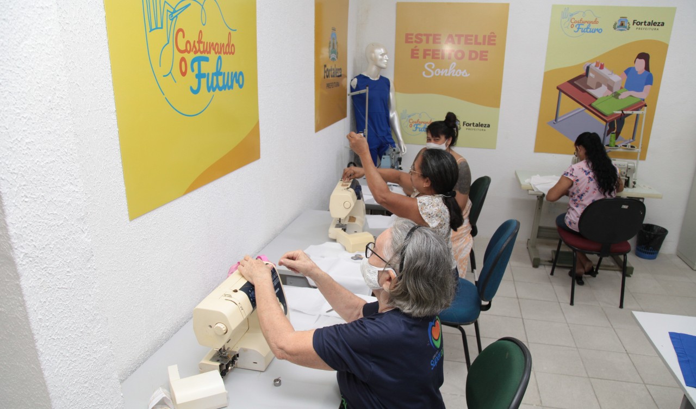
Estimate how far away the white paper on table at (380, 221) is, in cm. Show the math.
Opposite edges: (365, 216), (396, 216)
True size ≈ 20.0 cm
Size in the image = 396 − 365 = 31 px
Focal length ≈ 460 px
Distance from the camera = focal length × true size / size in the image = 460 × 20.0 / 31 = 296.8 cm
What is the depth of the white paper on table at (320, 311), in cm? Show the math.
Opposite edges: (283, 291), (376, 299)
True size ≈ 37.4 cm
Size in the image = √((376 − 283)² + (299 − 291)²) = 93 px
Distance from the camera = focal length × true size / size in the image = 460 × 37.4 / 93 = 185.0 cm
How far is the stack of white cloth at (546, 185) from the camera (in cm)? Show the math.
Opposite edges: (529, 179), (558, 180)
True size ≈ 26.4 cm
Size in the image = √((558 − 529)² + (180 − 179)²) = 29 px
Distance from the camera = focal length × true size / size in the image = 460 × 26.4 / 29 = 418.8 cm
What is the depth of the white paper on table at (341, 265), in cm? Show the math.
Opposite edges: (310, 245), (370, 294)
True size ≈ 38.0 cm
Size in the image = √((370 − 310)² + (294 − 245)²) = 77 px
Distance from the camera = focal length × true size / size in the image = 460 × 38.0 / 77 = 227.0 cm
